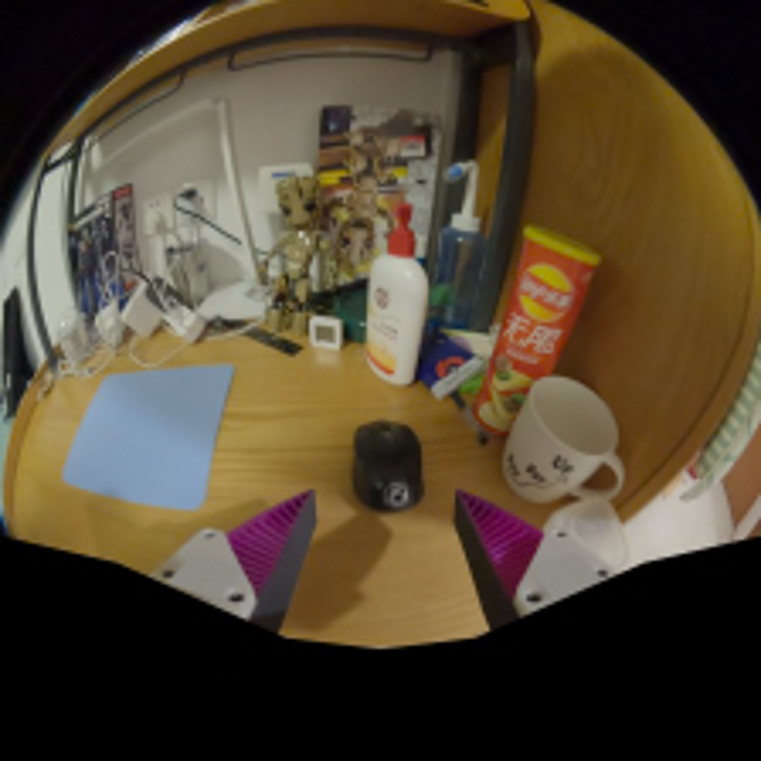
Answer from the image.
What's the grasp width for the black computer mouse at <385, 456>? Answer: 5.2cm.
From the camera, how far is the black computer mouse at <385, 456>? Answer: 23.7cm.
